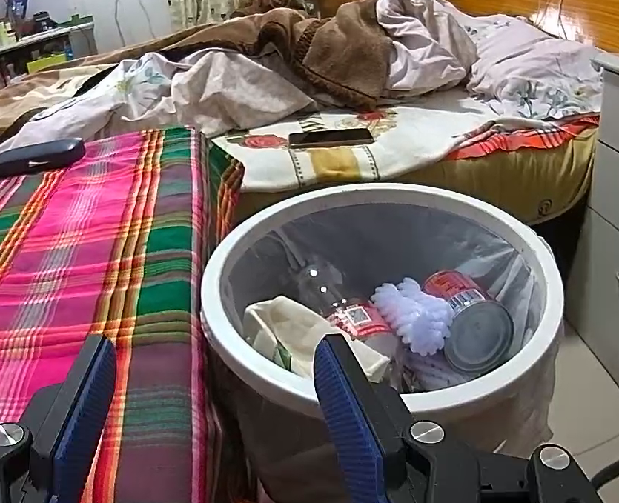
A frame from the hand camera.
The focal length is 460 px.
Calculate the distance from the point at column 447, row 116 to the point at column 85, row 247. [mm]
802 millimeters
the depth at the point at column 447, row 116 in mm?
921 millimeters
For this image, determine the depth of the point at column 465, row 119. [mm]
903 millimeters
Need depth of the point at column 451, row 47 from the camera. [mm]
1054 millimeters
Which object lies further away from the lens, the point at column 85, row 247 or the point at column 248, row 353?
the point at column 85, row 247
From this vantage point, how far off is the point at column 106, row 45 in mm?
2444 millimeters
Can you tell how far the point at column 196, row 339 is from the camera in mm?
263 millimeters
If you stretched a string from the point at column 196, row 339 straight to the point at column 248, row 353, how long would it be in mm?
47 millimeters
